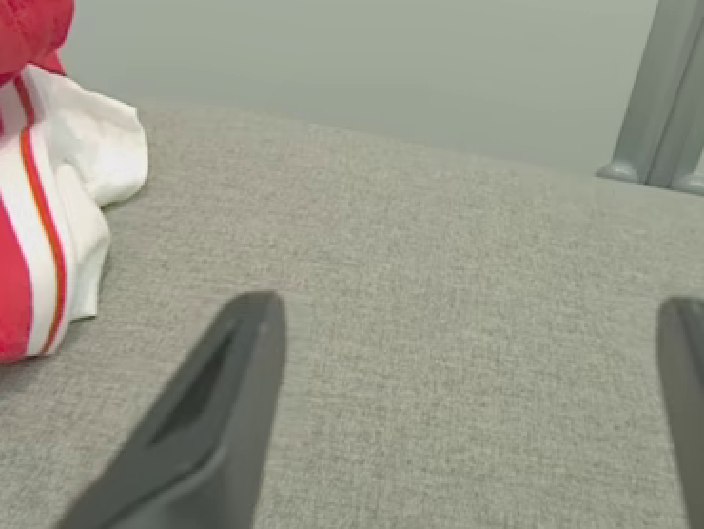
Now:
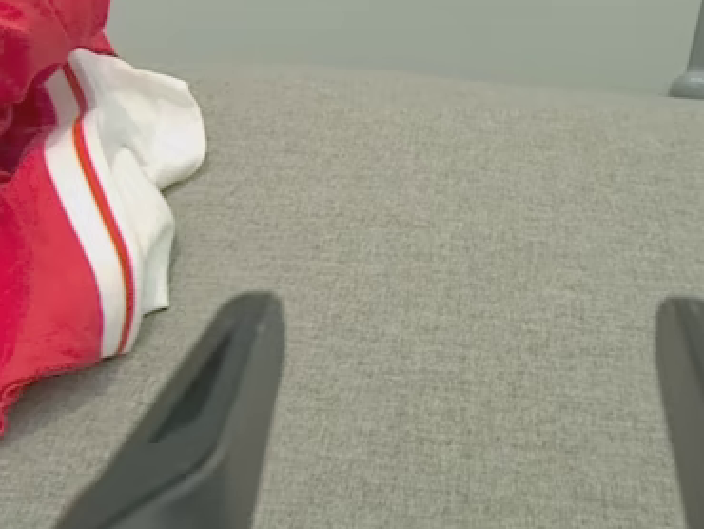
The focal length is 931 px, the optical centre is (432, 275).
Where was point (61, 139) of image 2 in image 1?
[7, 146]
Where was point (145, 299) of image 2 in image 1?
[75, 306]
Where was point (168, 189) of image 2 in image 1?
[106, 206]
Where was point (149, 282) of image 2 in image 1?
[80, 290]
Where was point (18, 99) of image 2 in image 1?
out of view
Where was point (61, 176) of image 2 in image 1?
[5, 179]
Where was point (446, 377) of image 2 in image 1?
[363, 403]
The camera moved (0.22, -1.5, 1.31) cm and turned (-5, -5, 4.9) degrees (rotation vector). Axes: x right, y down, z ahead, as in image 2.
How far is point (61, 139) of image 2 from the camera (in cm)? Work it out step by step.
Match in image 1: (7, 146)
Lens distortion: small
With the camera's turn undone = (7, 146) rotated by (5, 5, -4.9) degrees = (84, 101)
Shift in y = 101 - 139 = -38 px
Pixels from centre = 101 - 275 = -174 px
Depth = (focal length × move down - pixels from centre × move ahead) / shift = (931 × (-1.5) - (-174) × 1.31) / (-38) = (-1396.5 - (-227.94)) / (-38) = -1168.56 / (-38) = 30.8 cm
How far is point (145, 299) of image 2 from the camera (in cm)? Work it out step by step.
Match in image 1: (75, 306)
Lens distortion: small
With the camera's turn undone = (75, 306) rotated by (5, 5, -4.9) degrees = (166, 251)
Shift in y = 251 - 299 = -48 px
Pixels from centre = 251 - 275 = -24 px
Depth = (focal length × move down - pixels from centre × move ahead) / shift = (931 × (-1.5) - (-24) × 1.31) / (-48) = (-1396.5 - (-31.44)) / (-48) = -1365.06 / (-48) = 28.4 cm
